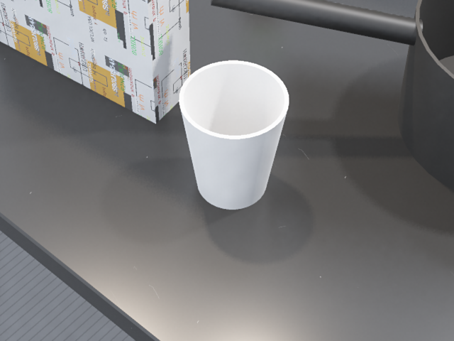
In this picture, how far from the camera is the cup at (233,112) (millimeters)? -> 758 mm
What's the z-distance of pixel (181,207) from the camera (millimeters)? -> 758 mm
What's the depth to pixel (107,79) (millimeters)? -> 819 mm
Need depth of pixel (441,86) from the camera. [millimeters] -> 714 mm
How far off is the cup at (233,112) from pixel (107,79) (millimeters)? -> 132 mm
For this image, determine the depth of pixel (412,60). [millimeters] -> 755 mm
